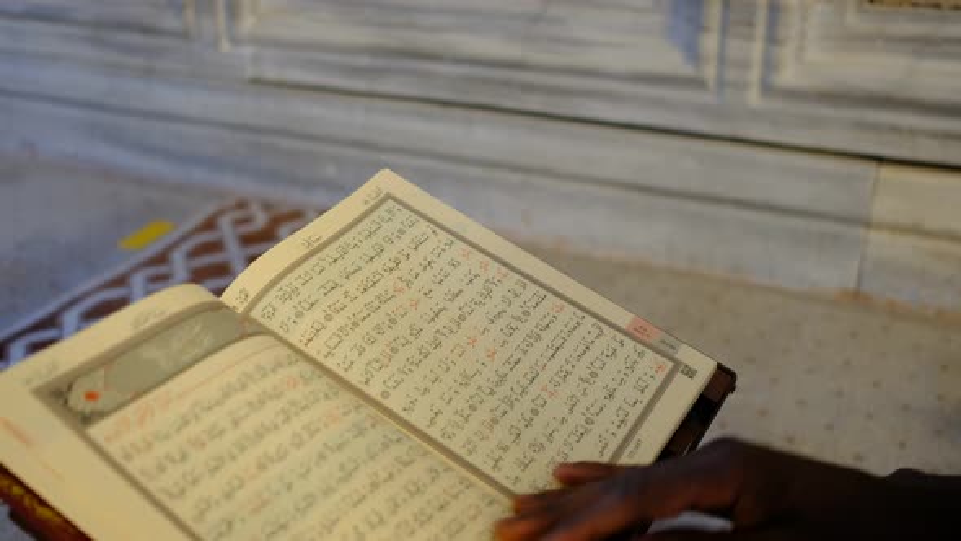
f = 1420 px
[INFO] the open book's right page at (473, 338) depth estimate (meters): 0.68
